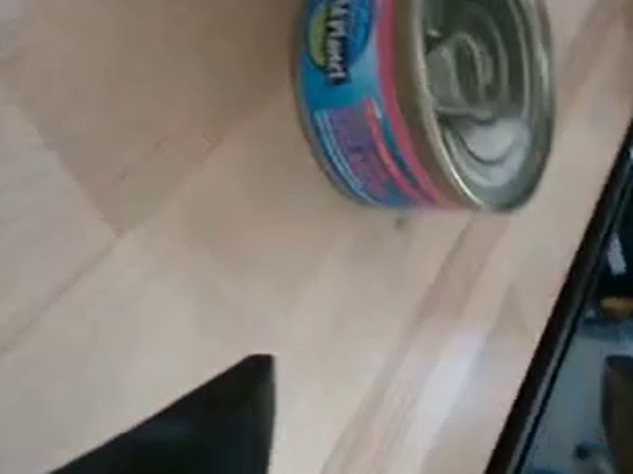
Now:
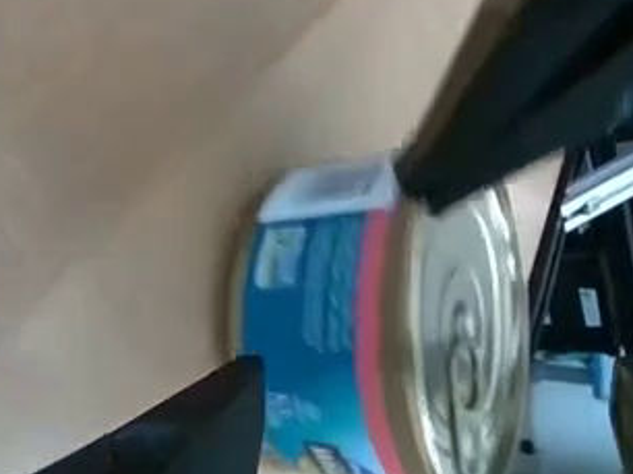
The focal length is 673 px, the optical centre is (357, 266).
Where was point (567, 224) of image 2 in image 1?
out of view
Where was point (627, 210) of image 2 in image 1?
out of view
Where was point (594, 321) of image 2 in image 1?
out of view
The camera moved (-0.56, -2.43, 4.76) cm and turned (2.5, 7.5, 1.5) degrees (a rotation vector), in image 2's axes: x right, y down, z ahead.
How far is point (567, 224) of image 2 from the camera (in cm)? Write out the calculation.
Match in image 1: out of view, so can't triangulate
Depth by eye: about 42.1 cm
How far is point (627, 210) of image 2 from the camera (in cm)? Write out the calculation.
Match in image 1: out of view, so can't triangulate
Depth by eye: about 52.3 cm
